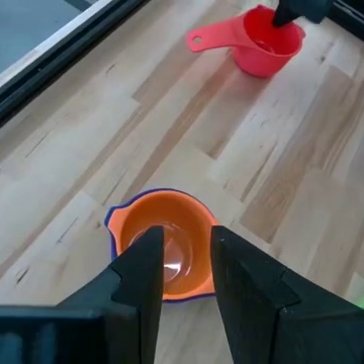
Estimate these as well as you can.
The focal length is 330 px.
Straight-line distance, point (x=170, y=340) to the orange cup near (x=186, y=233): 9.0 cm.
The depth of the orange cup near (x=186, y=233) is 26.7 cm.
Of point (x=170, y=340) and point (x=254, y=232), the camera is farther from point (x=254, y=232).
The estimated depth of point (x=1, y=89) from the camera is 29.7 cm.
Point (x=244, y=129) appears at a camera distance of 37.9 cm.
Looking through the camera, point (x=235, y=173) is about 35.1 cm away.
The distance from the camera to point (x=3, y=281) is 24.9 cm.
Relative to the camera, point (x=299, y=161) sits at a depth of 38.2 cm.
